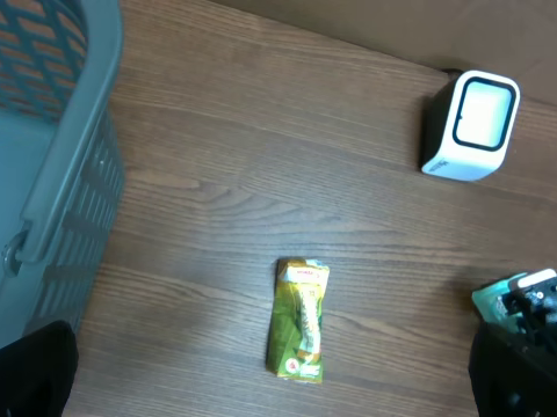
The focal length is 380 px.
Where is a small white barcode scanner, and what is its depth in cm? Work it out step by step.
Pixel: (470, 111)
Endpoints: (453, 179), (480, 72)
Span in the image = √((480 - 453)² + (179 - 72)²) = 110 px
True span ≈ 13.7 cm
Distance = focal length × true span / span in the image = 380 × 13.7 / 110 = 47.3 cm
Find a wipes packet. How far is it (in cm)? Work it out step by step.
Pixel: (295, 339)
Endpoints: (294, 379), (301, 260)
Span in the image = √((301 - 294)² + (379 - 260)²) = 119 px
True span ≈ 12.9 cm
Distance = focal length × true span / span in the image = 380 × 12.9 / 119 = 41.2 cm
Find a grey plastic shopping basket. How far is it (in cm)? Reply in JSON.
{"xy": [8, 169], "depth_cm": 42.3}
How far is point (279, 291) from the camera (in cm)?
45.7
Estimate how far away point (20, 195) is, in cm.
42.2
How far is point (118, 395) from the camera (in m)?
0.42
